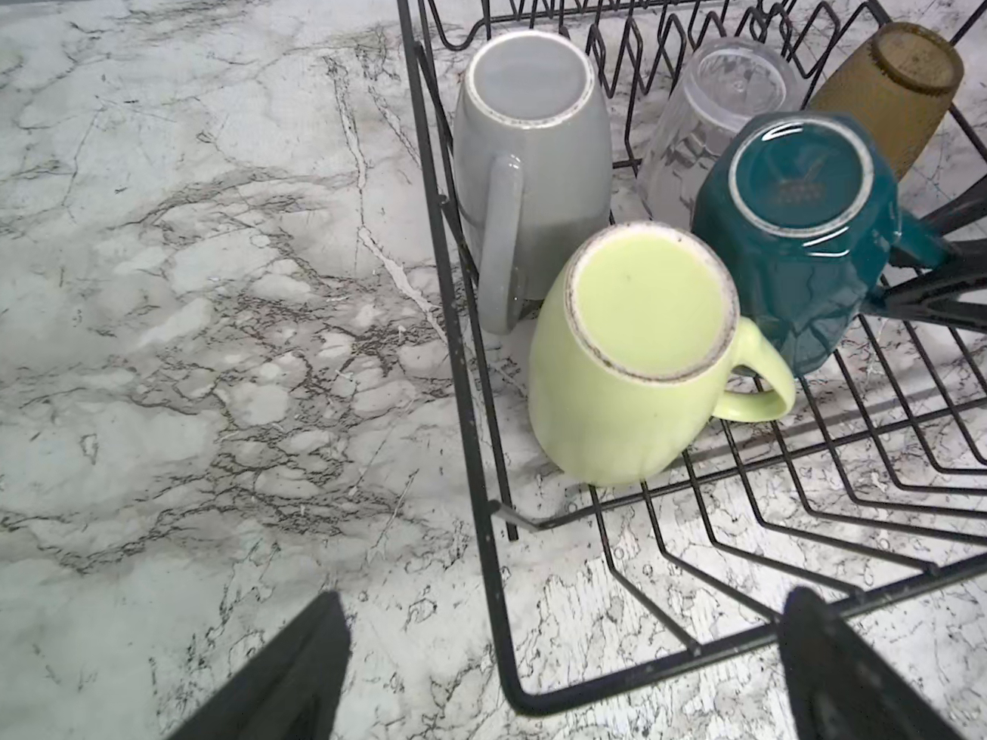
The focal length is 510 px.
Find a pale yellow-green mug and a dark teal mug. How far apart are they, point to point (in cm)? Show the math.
Pale yellow-green mug: at (641, 339), depth ≈ 15.9 cm
Dark teal mug: at (802, 219), depth ≈ 18.1 cm
Offset across the image ≈ 7.3 cm
Depth offset = 18.1 - 15.9 = 2.2 cm
Straight-line distance = sqrt(offset across the image^2 + depth offset^2) = sqrt(7.3^2 + 2.2^2) = 7.6 cm
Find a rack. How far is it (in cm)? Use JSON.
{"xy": [903, 490], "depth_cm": 26.4}
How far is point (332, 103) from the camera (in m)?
0.359
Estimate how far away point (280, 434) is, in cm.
26.3
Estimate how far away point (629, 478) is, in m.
0.203
